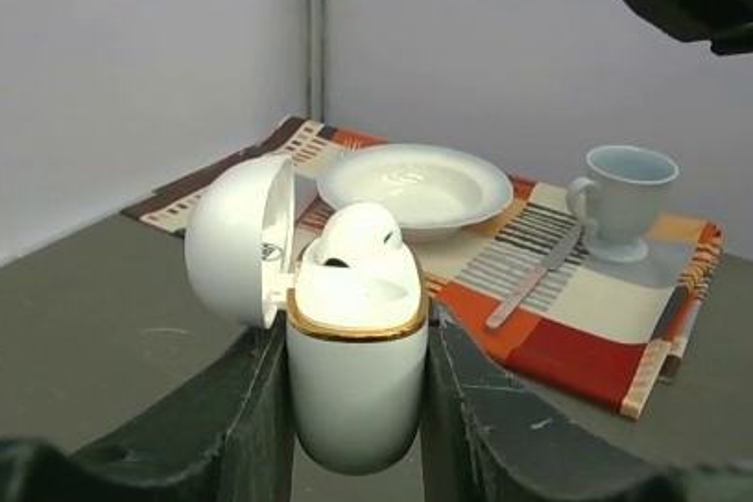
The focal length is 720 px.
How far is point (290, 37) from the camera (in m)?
0.995
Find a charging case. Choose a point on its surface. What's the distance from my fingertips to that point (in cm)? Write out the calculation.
Where the fingertips would meet: pixel (357, 319), depth ≈ 14.9 cm
Charging case: pixel (357, 322), depth ≈ 10.6 cm
Ahead = object depth - fingertip depth = 10.6 - 14.9 = -4.3 cm
Right of the fingertips ≈ 0.0 cm
Down from the fingertips ≈ -0.5 cm
Distance = √(ahead² + right² + down²) = √((-4.3)² + 0.0² + (-0.5)²) = 4.3 cm
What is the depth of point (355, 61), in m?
1.005
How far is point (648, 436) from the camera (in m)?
0.517
